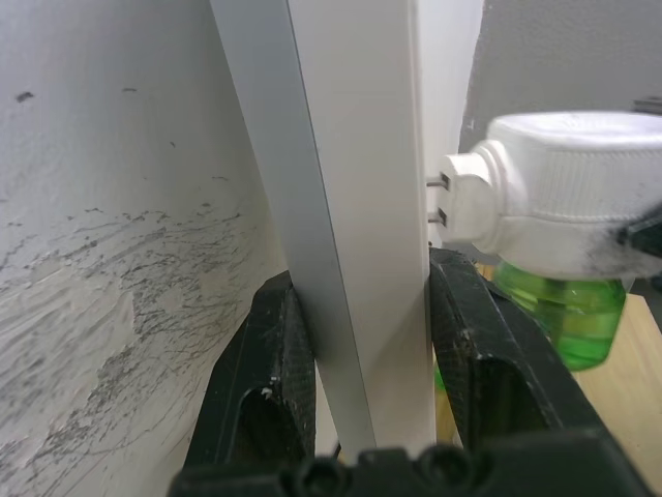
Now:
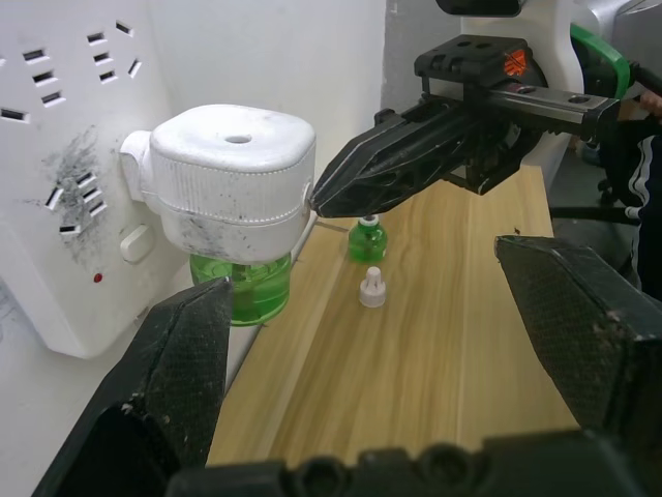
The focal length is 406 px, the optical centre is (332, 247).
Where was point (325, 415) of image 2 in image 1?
out of view
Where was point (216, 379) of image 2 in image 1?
on the gripper
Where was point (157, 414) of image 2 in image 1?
on the gripper
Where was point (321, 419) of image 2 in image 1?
out of view
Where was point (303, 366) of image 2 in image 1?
out of view
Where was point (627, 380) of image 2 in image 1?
on the gripper
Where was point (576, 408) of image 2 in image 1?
on the gripper
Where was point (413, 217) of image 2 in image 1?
hidden
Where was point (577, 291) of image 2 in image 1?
on the gripper
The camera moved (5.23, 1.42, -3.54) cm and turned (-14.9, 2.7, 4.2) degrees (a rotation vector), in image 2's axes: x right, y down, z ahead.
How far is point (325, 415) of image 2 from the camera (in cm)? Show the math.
Same point in image 1: out of view, so can't triangulate
Depth ≈ 35.9 cm
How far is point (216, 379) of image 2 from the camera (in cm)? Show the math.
Same point in image 1: it moves with the camera, so can't triangulate
Depth ≈ 8.6 cm
